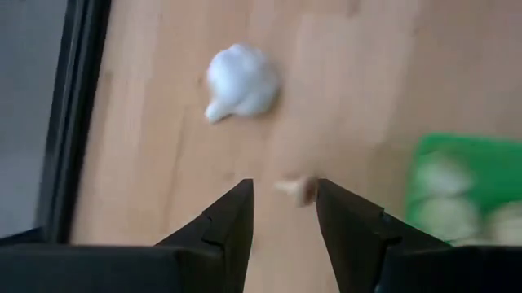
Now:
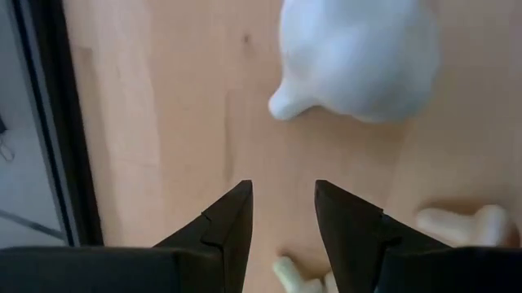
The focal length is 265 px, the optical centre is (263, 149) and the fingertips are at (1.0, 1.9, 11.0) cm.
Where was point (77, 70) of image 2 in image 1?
[99, 84]
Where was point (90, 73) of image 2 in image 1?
[107, 88]
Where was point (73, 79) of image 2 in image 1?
[95, 89]
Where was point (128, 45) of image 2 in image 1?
[135, 74]
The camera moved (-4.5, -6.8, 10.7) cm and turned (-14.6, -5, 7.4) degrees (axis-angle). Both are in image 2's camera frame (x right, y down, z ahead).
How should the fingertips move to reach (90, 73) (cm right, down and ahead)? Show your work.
In image 1: (107, 88)
Lens distortion: small
Corrected for the turn = (107, 88) rotated by (14.6, 5, -7.4) degrees = (114, 37)
Disparity in y = 37 - 73 = -36 px
Pixels from centre = 37 - 149 = -112 px
Depth = (focal length × move down - pixels from centre × move ahead) / disparity = (265 × (-6.8) - (-112) × 10.7) / (-36) = (-1802 - (-1198.4)) / (-36) = -603.6 / (-36) = 16.8 cm
Right of the camera = (x - centre x) × depth / focal length = (90 - 263) × 16.8 / 265 = -11.0 cm
Down from the camera = (y - centre y) × depth / focal length = (73 - 149) × 16.8 / 265 = -4.8 cm
Offset = (right, down, depth) - fingertips = (-11.0, -4.8, 16.8) - (1.0, 1.9, 11.0) = (-12.0, -6.7, 5.8) cm
Between the fingers? no
